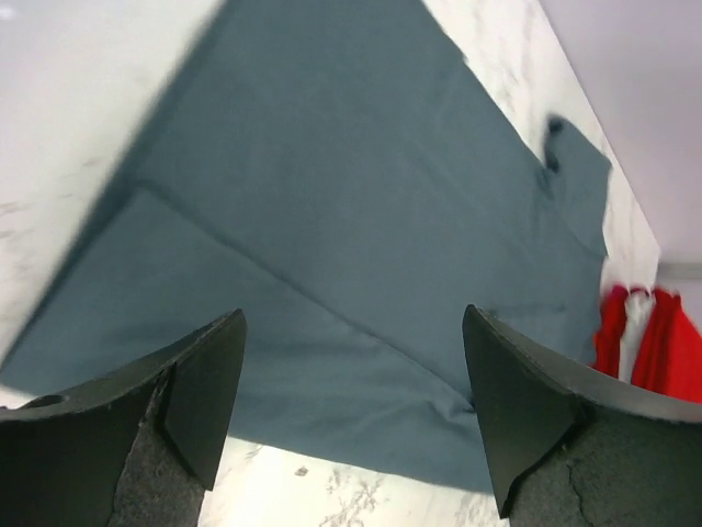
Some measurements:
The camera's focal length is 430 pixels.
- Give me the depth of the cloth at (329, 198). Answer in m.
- 0.318 metres
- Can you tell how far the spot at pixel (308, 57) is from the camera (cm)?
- 30.1 centimetres
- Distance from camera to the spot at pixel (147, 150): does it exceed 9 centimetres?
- yes
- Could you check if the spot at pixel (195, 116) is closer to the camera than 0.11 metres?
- no
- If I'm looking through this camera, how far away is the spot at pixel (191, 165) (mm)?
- 252 millimetres
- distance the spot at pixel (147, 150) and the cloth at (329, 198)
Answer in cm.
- 12.6 centimetres
